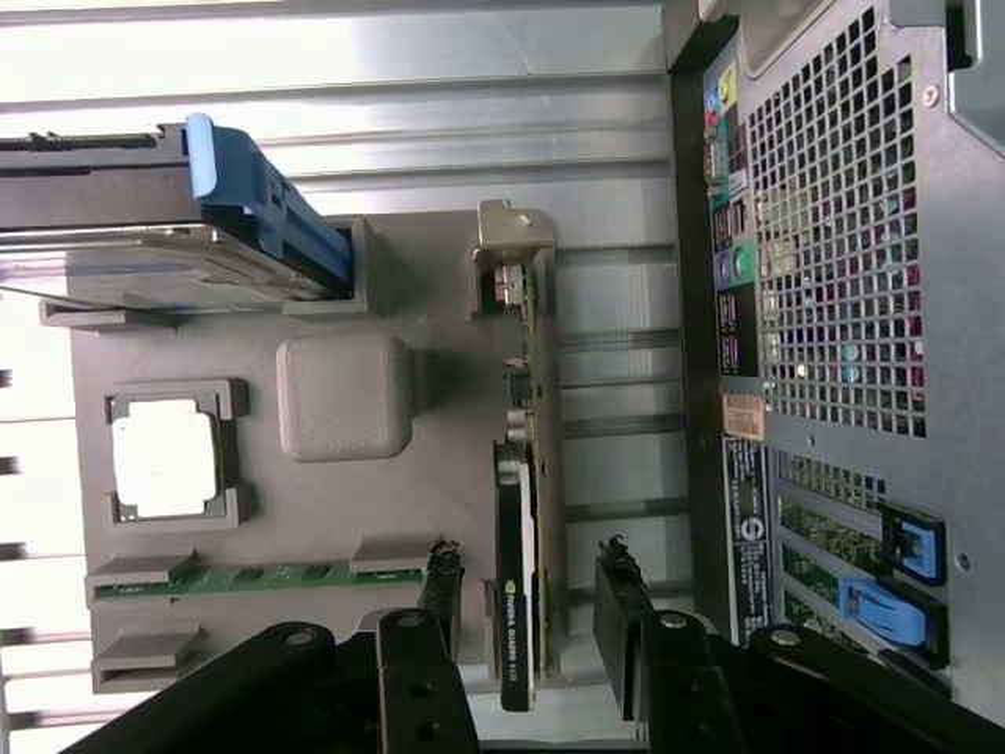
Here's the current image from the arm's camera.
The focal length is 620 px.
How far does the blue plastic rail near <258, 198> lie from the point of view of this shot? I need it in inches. roughly 5.3 inches
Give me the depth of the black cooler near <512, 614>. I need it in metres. roughly 0.210 metres
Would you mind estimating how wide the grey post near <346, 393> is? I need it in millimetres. roughly 31 millimetres
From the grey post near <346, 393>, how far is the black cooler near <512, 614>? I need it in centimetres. roughly 11.1 centimetres
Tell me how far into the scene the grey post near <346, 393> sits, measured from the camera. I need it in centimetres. roughly 13.9 centimetres
